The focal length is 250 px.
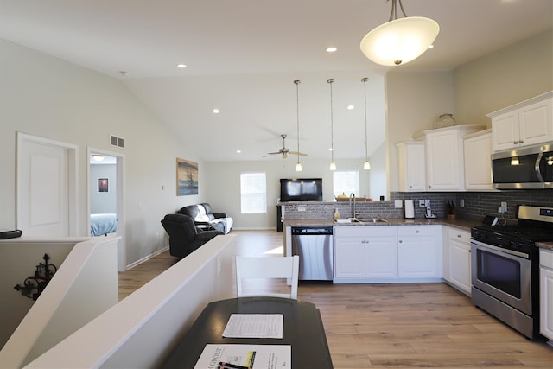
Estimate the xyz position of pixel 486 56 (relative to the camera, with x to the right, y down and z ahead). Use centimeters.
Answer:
(289, -176, 348)

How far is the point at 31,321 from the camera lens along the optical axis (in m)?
2.05

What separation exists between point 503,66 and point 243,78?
373 centimetres

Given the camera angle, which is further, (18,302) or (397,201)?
(397,201)

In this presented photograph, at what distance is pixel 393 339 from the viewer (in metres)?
2.35

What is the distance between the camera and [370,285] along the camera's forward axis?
11.7 feet

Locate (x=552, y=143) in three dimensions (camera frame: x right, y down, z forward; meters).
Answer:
(2.54, -0.37, 2.34)

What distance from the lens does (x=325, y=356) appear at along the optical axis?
0.94m

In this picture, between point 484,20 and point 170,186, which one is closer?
point 484,20

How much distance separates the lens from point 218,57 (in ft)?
11.3

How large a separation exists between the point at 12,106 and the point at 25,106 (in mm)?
137

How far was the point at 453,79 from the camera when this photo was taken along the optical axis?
4078 mm

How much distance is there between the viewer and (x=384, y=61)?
1681 mm

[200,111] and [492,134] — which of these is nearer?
[492,134]

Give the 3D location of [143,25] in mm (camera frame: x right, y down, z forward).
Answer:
(-1364, -1635, 2607)

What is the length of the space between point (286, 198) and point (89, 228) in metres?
5.95

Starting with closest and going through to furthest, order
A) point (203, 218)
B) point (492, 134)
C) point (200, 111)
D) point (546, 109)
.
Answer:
point (546, 109) < point (492, 134) < point (200, 111) < point (203, 218)

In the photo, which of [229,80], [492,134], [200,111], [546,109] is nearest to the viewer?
[546,109]

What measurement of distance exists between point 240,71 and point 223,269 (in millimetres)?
3111

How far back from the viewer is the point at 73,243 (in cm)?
262

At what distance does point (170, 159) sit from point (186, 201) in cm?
145

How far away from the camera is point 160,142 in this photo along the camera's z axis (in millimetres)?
5730

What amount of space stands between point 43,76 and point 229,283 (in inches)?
131
